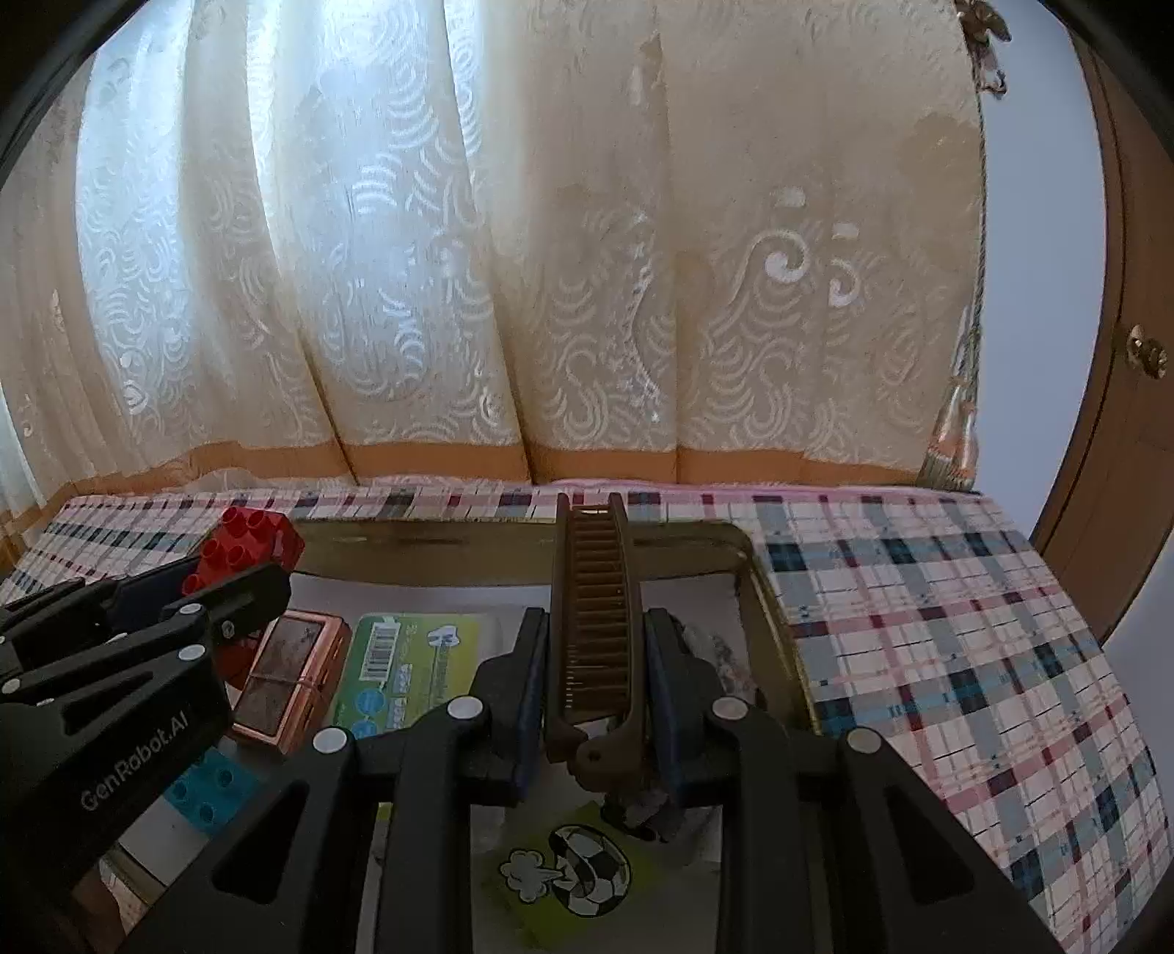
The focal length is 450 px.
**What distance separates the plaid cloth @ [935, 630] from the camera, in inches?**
I'd say 7.3 in.

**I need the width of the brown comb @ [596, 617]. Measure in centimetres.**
2.3 cm wide.

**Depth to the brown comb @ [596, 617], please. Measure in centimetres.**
Close to 11.3 cm.

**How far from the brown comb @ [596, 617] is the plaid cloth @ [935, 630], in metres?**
roughly 0.203 m

